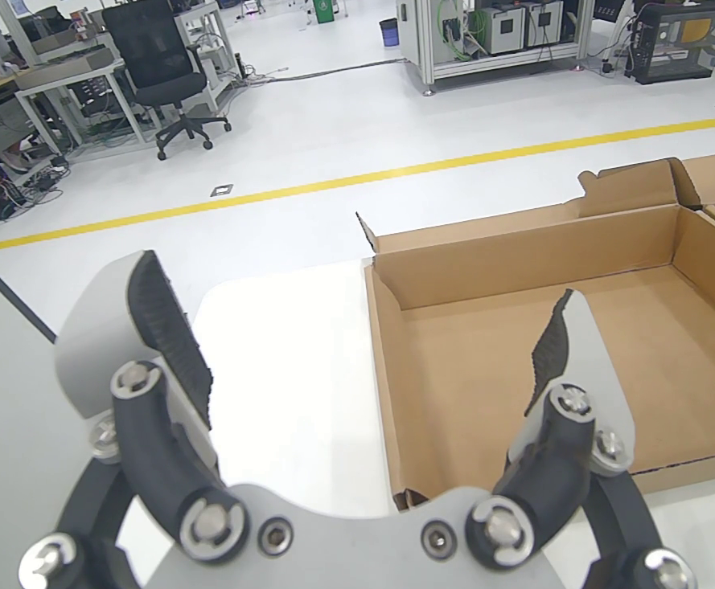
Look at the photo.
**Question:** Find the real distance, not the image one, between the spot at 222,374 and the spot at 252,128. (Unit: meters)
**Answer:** approx. 3.01 m

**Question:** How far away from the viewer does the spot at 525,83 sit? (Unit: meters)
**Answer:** approx. 2.68 m

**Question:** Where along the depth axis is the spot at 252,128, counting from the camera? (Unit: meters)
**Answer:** approx. 2.97 m

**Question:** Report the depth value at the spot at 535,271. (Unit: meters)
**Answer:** approx. 0.39 m

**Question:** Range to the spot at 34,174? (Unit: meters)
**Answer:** approx. 3.01 m

